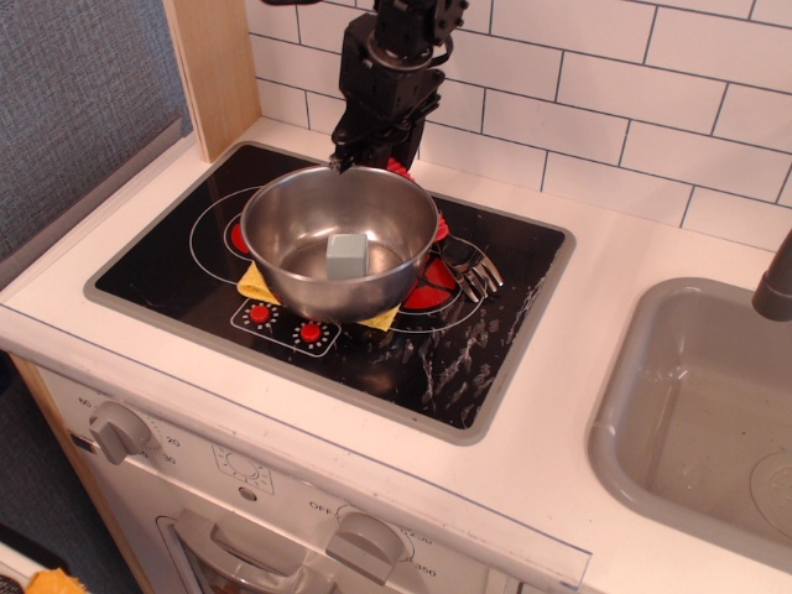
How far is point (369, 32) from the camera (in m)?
0.457
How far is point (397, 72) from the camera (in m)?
0.444
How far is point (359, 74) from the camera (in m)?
0.470
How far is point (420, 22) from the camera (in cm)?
42.1
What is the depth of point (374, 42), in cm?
44.8
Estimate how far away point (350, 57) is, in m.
0.466
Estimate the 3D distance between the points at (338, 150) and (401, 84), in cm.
5.6
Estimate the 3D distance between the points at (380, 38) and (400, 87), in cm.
3.1
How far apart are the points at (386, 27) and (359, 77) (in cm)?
4.5
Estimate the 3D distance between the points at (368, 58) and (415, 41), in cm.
3.8
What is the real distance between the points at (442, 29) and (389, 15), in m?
0.031
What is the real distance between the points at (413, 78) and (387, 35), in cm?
3.7
